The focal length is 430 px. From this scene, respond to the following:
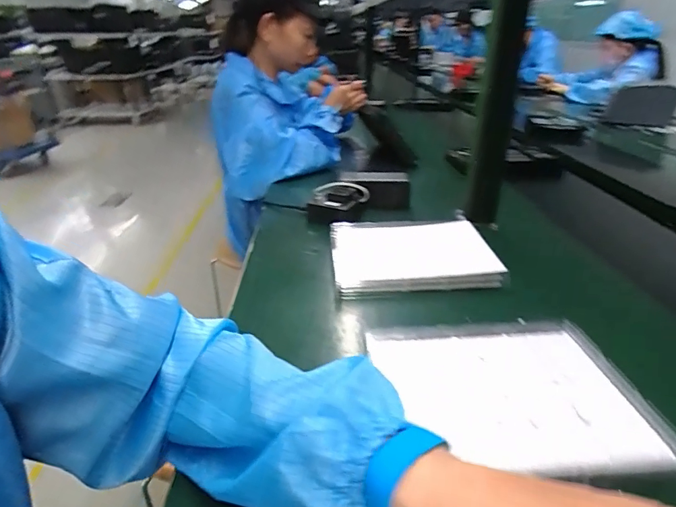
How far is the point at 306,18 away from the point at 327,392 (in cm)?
99.1

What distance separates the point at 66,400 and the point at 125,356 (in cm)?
3.9

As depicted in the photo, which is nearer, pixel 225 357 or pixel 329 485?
pixel 329 485

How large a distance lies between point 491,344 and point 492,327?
1.9cm

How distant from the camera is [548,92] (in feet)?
7.330

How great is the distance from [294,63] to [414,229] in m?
0.640

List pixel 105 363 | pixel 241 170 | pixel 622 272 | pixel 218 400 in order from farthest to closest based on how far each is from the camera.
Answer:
1. pixel 241 170
2. pixel 622 272
3. pixel 218 400
4. pixel 105 363

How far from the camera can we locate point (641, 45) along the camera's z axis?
202.7cm

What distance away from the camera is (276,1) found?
1001mm

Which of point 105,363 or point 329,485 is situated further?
point 105,363

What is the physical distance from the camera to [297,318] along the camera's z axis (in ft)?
1.748

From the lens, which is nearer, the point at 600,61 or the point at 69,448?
the point at 69,448

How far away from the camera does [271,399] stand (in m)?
0.263

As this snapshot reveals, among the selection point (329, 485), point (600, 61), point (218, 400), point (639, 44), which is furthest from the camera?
point (600, 61)

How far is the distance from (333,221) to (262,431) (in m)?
0.460

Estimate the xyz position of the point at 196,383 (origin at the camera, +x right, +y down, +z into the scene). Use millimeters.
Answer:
(-99, 91, 302)

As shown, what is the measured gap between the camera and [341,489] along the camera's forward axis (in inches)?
8.80

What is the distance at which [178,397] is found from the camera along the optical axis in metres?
0.302

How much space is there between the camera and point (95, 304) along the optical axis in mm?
274

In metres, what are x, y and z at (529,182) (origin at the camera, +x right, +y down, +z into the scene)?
(0.446, -0.166, 1.001)

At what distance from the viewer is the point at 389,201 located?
78.2 cm

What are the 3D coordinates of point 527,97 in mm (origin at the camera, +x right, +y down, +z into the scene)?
(963, -793, 2185)

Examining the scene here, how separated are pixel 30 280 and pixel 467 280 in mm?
441
